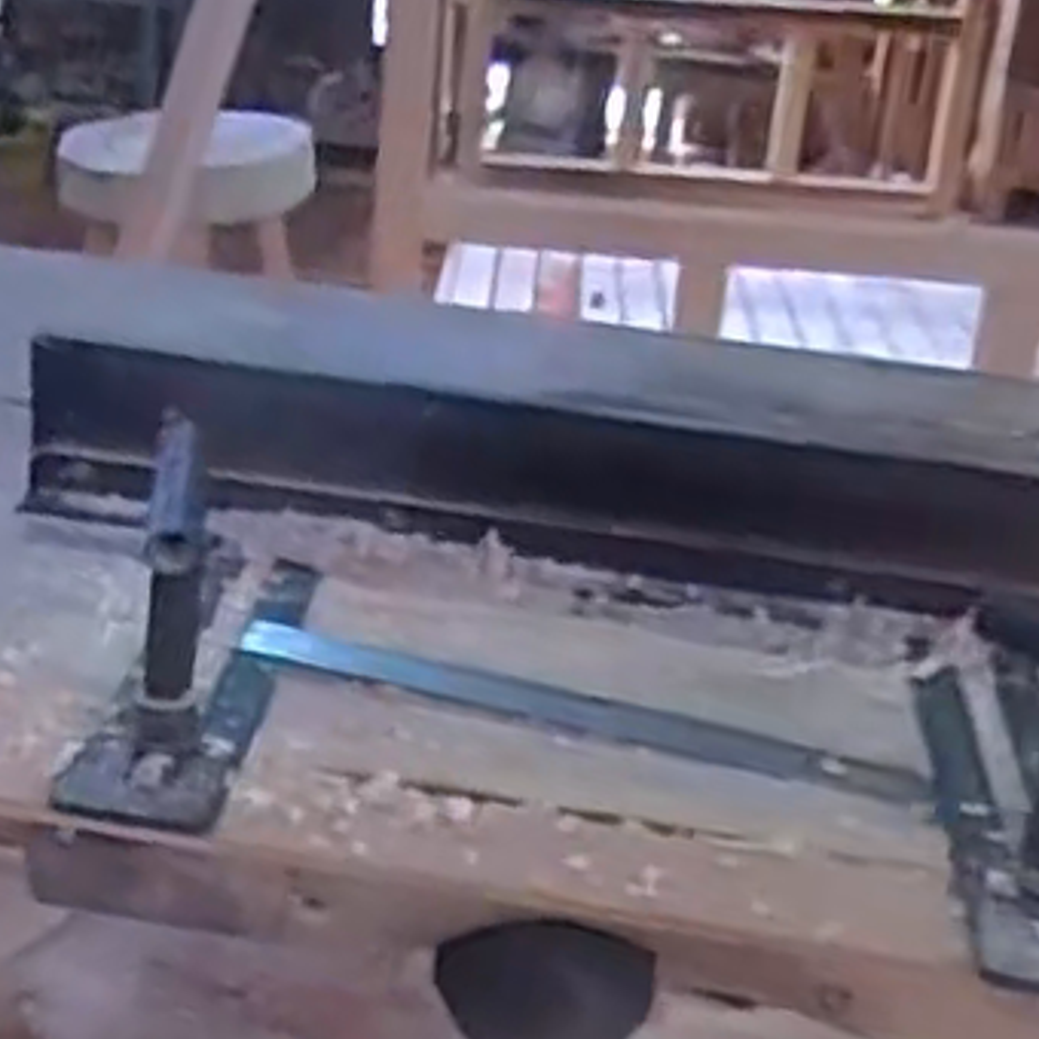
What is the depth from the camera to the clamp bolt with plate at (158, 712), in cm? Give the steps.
Edges: (191, 419), (70, 815)
Real size across the view ≈ 17.3 cm
Size in pixels = sqrt((191 - 70)^2 + (815 - 419)^2) = 414 px
Focal length ≈ 1700 px
Depth = focal length * real size / size in pixels = 1700 * 17.3 / 414 = 71.0 cm
